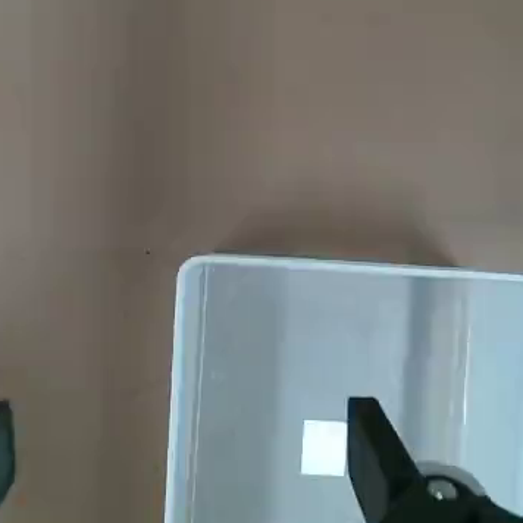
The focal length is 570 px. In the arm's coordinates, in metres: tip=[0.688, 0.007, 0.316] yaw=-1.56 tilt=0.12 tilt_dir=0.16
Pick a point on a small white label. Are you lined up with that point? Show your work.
Small white label: pixel (323, 437)
Going straight down, the gripper lands at: (214, 270)
Offset right in the image ≈ 0.088 m
Offset up in the image ≈ -0.137 m
Image right, in the arm's axes = (cos(yaw), sin(yaw)) = (cos(-1.56), sin(-1.56)) = (0.011, -1.000)
Image up, in the arm's axes = (-sin(yaw), cos(yaw)) = (1.000, 0.011)
Move = offset right × image right + offset up × image up = 0.088 × (0.011, -1.000) + (-0.137) × (1.000, 0.011) = (-0.136, -0.090) m
Goal = tip + move = (0.688, 0.007) + (-0.136, -0.090) = (0.552, -0.083) m
Length of the move = √((-0.136)² + (-0.090)²) = 0.163 m
Lined up (within 0.02 m)? 0.163 ≥ 0.02, so no
